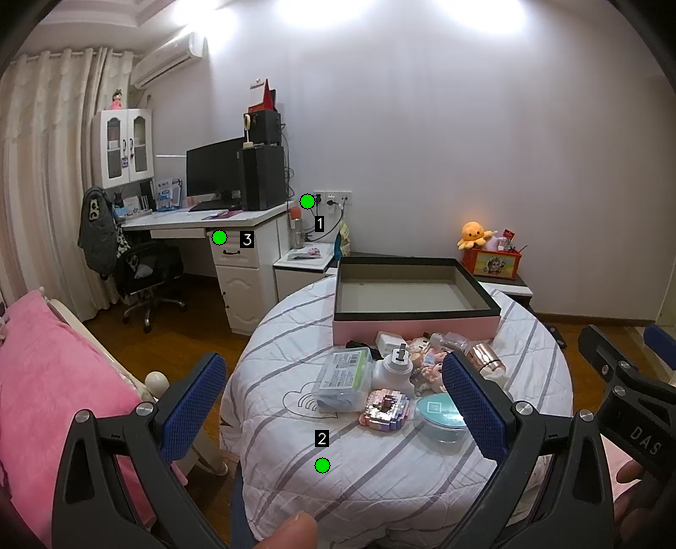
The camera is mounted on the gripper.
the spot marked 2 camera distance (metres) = 0.22
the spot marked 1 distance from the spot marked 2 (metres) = 1.58
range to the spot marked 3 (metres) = 1.27
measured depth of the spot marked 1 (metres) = 1.63
